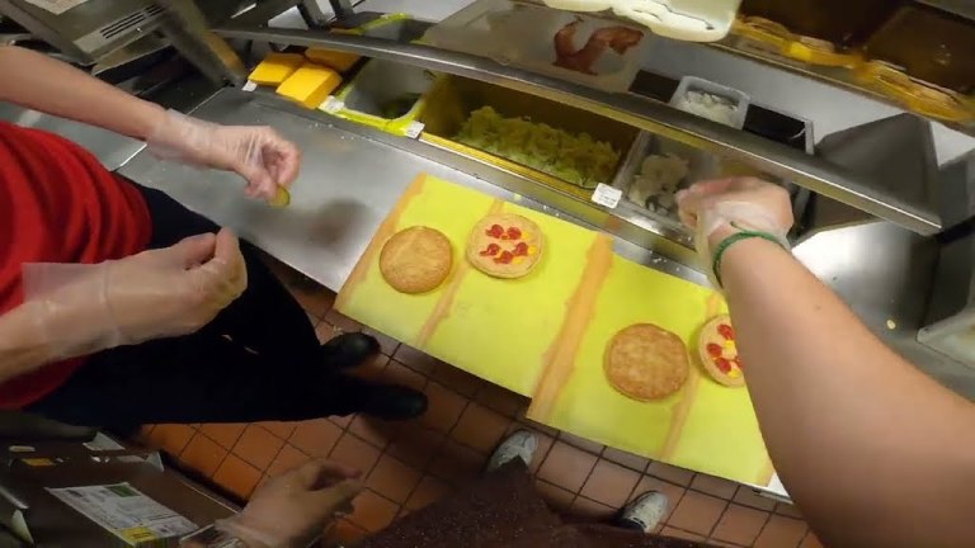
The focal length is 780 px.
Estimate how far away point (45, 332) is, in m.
0.700
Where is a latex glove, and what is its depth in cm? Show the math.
Position in the image: (135, 294)
Edges: (36, 317), (246, 272)
Apparent size = √((246 − 36)² + (317 − 272)²) = 215 px
Actual size ≈ 20.4 cm
Depth = focal length × actual size ÷ apparent size = 780 × 20.4 ÷ 215 = 74.0 cm
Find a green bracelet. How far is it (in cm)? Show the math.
Position in the image: (734, 240)
Edges: (711, 264), (767, 232)
Apparent size = √((767 − 711)² + (264 − 232)²) = 64 px
Actual size ≈ 5.5 cm
Depth = focal length × actual size ÷ apparent size = 780 × 5.5 ÷ 64 = 67.0 cm
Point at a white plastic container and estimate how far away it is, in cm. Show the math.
Position in the image: (712, 91)
Edges: (677, 88), (747, 112)
Apparent size = √((747 − 677)² + (112 − 88)²) = 74 px
Actual size ≈ 9.5 cm
Depth = focal length × actual size ÷ apparent size = 780 × 9.5 ÷ 74 = 100.1 cm
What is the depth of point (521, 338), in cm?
105.6
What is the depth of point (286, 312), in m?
1.011
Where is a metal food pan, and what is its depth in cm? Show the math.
Position in the image: (512, 105)
Edges: (428, 105), (629, 149)
Apparent size = √((629 − 428)² + (149 − 105)²) = 206 px
Actual size ≈ 31.1 cm
Depth = focal length × actual size ÷ apparent size = 780 × 31.1 ÷ 206 = 117.8 cm
